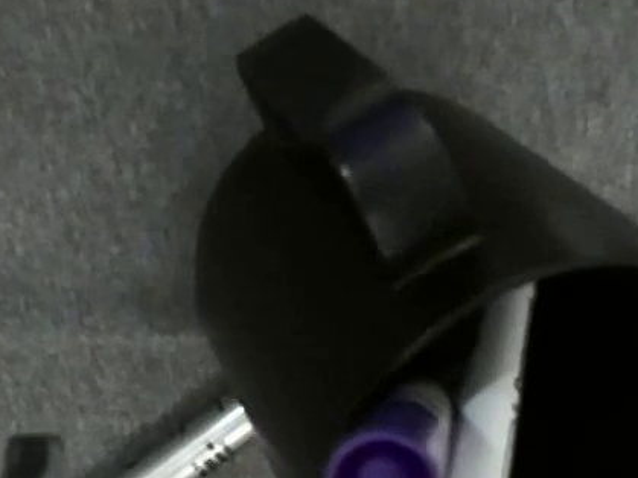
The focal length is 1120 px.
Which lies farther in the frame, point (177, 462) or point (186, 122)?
point (177, 462)

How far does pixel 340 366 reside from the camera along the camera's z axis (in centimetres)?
18.9

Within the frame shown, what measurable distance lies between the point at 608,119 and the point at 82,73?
0.442ft

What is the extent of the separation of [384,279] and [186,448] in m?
0.12

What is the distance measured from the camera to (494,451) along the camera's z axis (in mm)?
217

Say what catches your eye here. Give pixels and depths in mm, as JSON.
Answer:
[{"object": "black cup", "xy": [311, 314], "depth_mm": 202}, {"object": "black-and-white marker", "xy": [483, 468], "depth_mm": 215}]

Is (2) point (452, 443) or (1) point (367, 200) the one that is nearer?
(1) point (367, 200)

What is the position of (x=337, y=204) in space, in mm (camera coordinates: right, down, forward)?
(3, -6, 203)

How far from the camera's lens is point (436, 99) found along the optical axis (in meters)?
0.27

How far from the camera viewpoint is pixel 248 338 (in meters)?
0.23

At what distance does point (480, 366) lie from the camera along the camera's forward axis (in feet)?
0.75

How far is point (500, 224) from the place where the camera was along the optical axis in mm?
193

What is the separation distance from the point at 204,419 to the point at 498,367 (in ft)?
0.32

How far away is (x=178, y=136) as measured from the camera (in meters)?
0.26

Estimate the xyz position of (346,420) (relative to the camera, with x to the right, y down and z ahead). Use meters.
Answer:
(0.004, 0.030, 0.182)

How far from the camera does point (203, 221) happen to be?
10.61 inches

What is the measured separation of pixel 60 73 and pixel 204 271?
56 mm

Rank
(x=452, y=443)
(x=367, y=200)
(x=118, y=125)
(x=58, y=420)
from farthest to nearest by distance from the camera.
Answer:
(x=58, y=420) > (x=118, y=125) > (x=452, y=443) > (x=367, y=200)
